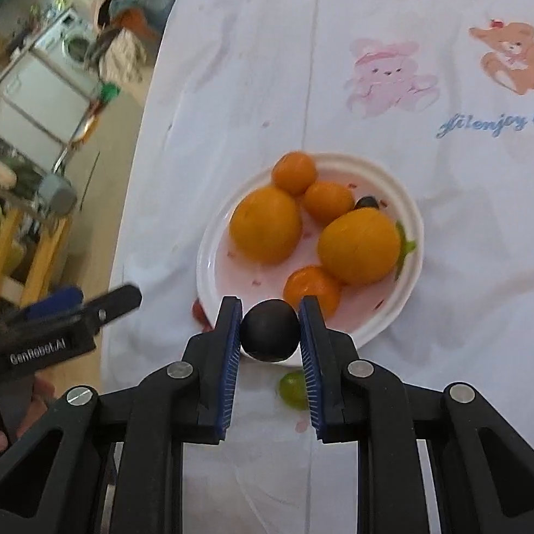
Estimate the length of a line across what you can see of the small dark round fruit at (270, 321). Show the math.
True span ~ 2.3 cm
Edges: (270, 299), (270, 362)
Span in the image = 362 - 299 = 63 px
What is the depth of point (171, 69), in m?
0.482
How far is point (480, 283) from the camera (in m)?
0.205
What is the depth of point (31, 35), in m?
1.939
